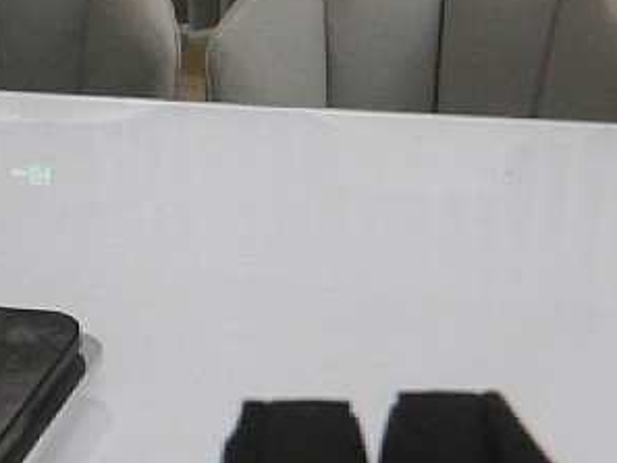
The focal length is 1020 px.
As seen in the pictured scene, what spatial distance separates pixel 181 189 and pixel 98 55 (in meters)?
0.49

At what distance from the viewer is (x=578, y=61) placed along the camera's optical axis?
41.40 inches

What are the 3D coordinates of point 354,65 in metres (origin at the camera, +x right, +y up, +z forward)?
(0.052, 0.190, 1.158)

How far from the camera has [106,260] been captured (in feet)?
2.02

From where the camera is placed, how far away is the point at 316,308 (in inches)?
22.12

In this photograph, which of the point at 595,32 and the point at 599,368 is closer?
the point at 599,368

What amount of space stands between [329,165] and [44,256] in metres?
0.24

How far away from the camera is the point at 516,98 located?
3.676 feet

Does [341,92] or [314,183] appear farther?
[341,92]

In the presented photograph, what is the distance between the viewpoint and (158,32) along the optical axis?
1098mm

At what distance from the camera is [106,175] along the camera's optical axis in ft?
2.44

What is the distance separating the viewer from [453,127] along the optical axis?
0.84m

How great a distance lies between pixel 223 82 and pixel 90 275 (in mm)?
538

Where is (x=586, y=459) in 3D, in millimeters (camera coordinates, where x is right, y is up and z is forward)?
(120, -98, 440)

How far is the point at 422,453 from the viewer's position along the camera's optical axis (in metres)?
0.11

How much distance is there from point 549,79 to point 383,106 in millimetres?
192

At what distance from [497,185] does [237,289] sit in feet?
0.78

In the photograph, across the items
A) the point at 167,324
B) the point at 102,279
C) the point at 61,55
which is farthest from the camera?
the point at 61,55

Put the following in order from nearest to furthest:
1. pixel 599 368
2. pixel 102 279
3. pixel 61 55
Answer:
pixel 599 368, pixel 102 279, pixel 61 55

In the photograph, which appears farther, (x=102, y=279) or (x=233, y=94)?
(x=233, y=94)

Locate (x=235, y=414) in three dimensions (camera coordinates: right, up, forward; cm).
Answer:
(-3.3, -8.2, 46.7)

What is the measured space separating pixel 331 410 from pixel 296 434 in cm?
1.7

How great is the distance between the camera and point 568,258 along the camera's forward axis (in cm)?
61.9
